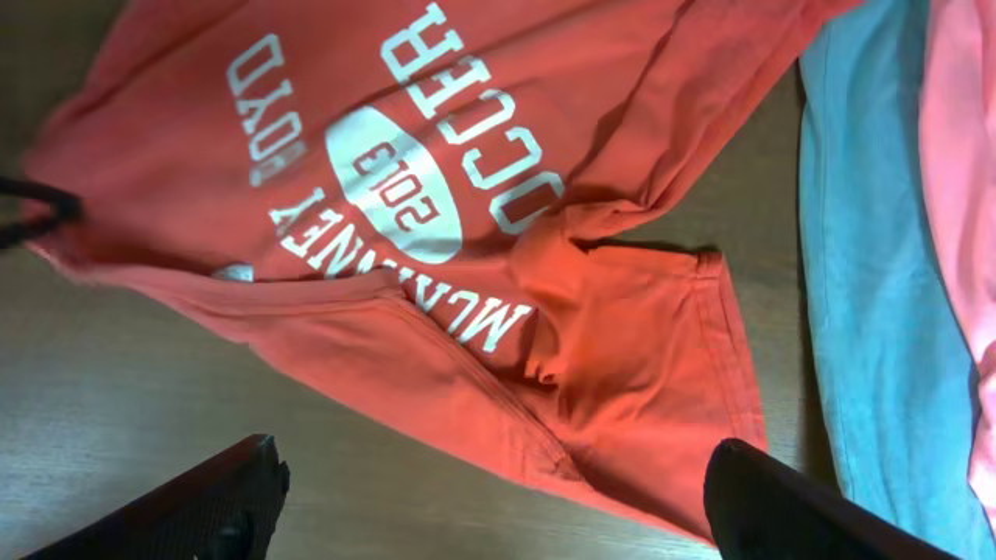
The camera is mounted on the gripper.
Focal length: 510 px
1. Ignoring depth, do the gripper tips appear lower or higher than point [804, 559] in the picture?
higher
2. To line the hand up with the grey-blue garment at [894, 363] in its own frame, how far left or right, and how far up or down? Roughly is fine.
25 cm to the right, then 11 cm down
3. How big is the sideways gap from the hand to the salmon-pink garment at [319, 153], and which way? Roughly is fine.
12 cm to the left
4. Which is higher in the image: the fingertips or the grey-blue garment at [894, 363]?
the grey-blue garment at [894, 363]
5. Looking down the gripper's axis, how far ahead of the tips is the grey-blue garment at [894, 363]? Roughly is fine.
about 19 cm
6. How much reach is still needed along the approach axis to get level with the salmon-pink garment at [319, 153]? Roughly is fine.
about 28 cm
